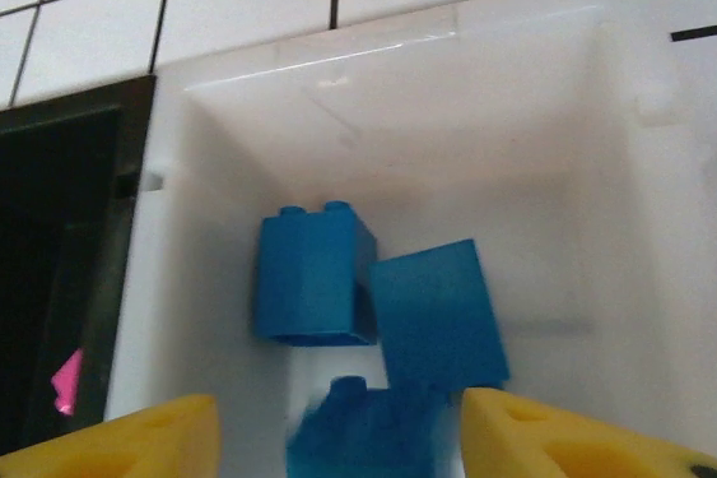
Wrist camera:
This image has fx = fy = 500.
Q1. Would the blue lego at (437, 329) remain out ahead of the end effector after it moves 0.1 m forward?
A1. No.

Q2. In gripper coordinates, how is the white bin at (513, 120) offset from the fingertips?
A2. Move the gripper 0.046 m to the right, 0.041 m up and 0.061 m forward.

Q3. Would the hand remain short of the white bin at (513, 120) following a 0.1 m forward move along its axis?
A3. No.

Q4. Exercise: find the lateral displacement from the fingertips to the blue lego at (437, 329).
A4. 0.028 m to the right or so.

